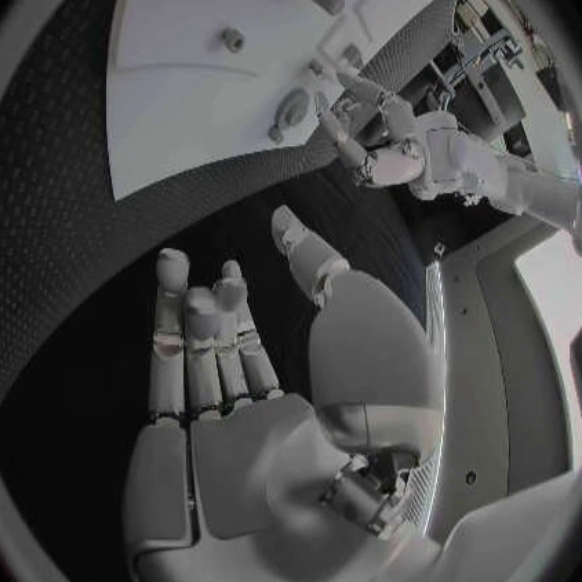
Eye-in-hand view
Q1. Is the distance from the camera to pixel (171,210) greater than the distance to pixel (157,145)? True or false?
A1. true

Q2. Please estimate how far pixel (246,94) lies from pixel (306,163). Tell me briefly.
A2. Roughly 44.9 centimetres.

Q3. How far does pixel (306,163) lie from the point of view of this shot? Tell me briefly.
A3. Roughly 56.0 centimetres.

